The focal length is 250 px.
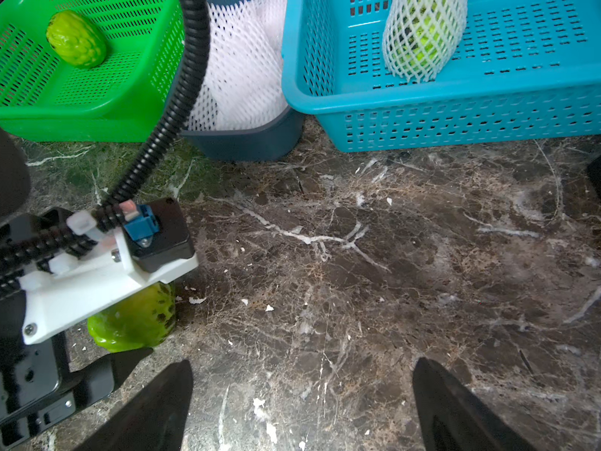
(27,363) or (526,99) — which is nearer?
(27,363)

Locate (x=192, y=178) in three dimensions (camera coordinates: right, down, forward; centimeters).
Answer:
(-14.5, -5.8, 33.9)

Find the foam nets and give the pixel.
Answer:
[241,79]

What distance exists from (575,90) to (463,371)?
8.33 inches

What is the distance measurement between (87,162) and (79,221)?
362 millimetres

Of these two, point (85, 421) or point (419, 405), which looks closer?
point (419, 405)

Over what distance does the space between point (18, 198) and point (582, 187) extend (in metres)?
0.39

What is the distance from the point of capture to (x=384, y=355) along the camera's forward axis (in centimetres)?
22.3

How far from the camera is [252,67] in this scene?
276mm

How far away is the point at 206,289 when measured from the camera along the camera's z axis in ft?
0.92

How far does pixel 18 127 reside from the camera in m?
0.37

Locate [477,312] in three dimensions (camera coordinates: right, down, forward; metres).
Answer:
(0.154, 0.071, 0.220)

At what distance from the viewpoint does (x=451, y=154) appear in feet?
0.90

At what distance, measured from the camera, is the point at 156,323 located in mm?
221

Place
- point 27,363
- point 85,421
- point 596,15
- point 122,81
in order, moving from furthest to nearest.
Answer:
point 122,81, point 596,15, point 85,421, point 27,363

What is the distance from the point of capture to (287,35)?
0.23 m

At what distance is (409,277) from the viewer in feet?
0.79

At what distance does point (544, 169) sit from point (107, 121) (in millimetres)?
486
